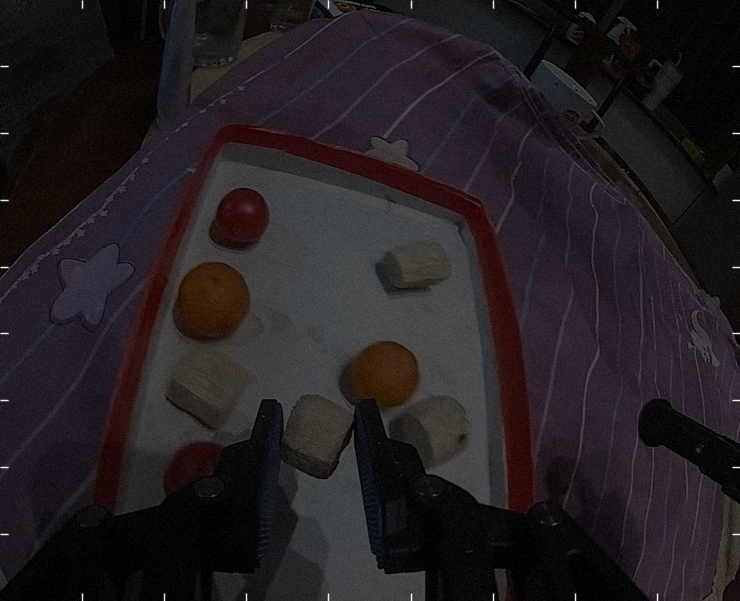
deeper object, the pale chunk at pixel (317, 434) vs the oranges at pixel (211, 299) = The oranges.
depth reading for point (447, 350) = 240 millimetres.
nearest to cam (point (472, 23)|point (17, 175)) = Point (17, 175).
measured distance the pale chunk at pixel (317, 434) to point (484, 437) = 151 millimetres.
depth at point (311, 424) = 105 millimetres.
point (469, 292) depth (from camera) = 273 millimetres.
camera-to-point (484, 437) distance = 220 millimetres.
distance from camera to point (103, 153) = 249 millimetres.
